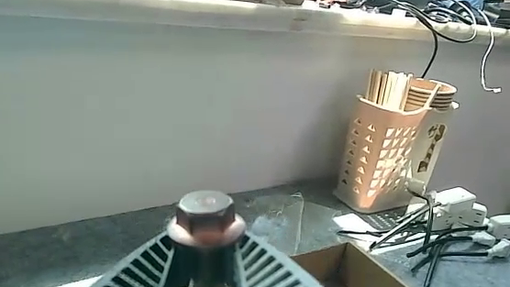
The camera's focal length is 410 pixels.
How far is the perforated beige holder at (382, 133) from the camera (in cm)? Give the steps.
True size ≈ 15.2 cm
Edges: (368, 212), (390, 110)
Size in the image = √((390 - 368)² + (212 - 110)²) = 104 px
Distance = focal length × true size / size in the image = 410 × 15.2 / 104 = 59.9 cm
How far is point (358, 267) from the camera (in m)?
0.427
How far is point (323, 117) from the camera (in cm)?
64.2
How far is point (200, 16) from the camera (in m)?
0.444
